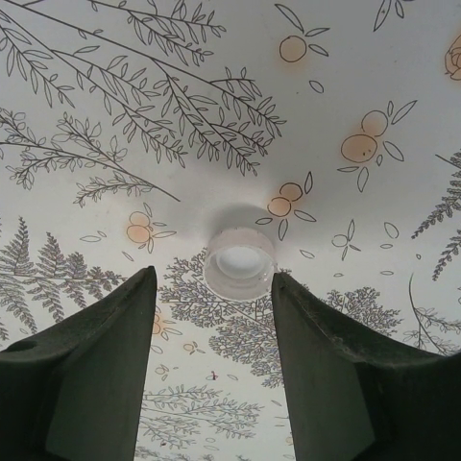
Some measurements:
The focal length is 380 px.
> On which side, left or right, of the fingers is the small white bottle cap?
right
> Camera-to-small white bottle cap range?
168 millimeters
